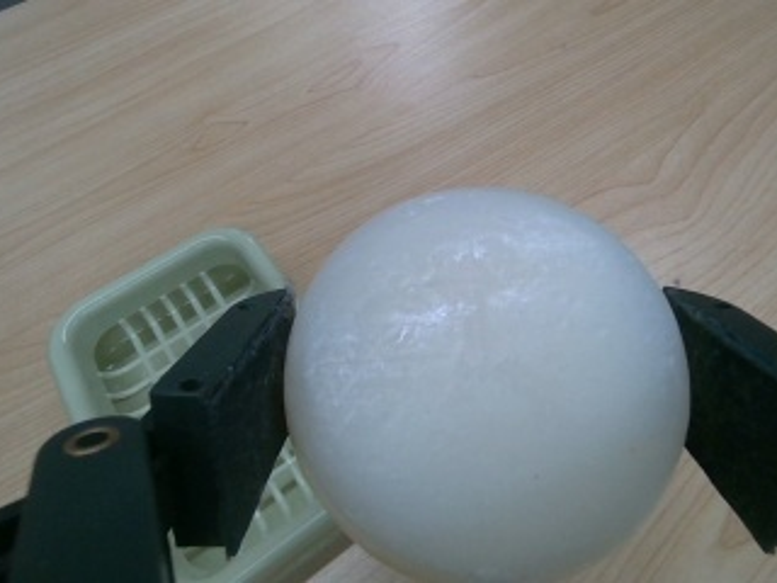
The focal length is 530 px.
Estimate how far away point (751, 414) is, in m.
0.074
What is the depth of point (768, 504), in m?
0.072
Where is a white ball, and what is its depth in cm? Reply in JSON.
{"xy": [486, 377], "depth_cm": 7.1}
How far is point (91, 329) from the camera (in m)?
0.196
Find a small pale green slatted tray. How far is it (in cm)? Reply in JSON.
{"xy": [129, 331], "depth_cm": 20.5}
